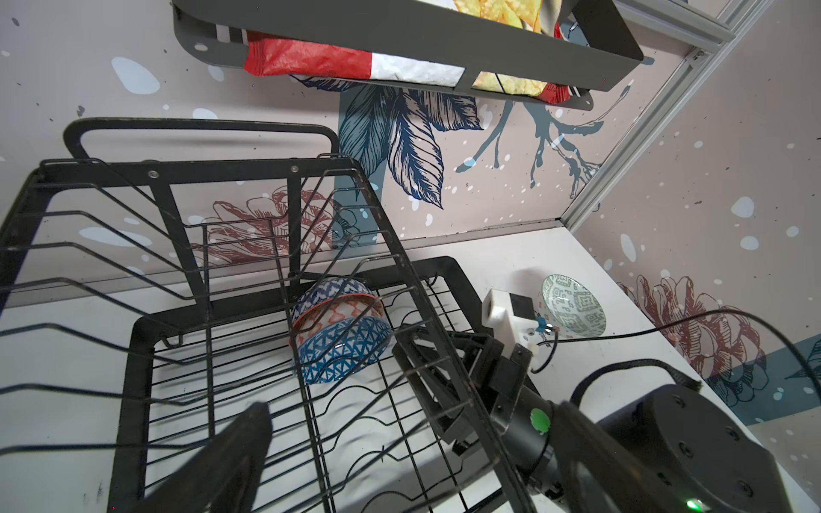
wondering how long the blue geometric bowl located at x=369, y=334 is about 4.1 in
Give me the direct distance from the dish rack located at x=184, y=335 to the blue geometric bowl located at x=369, y=334. about 9.0 in
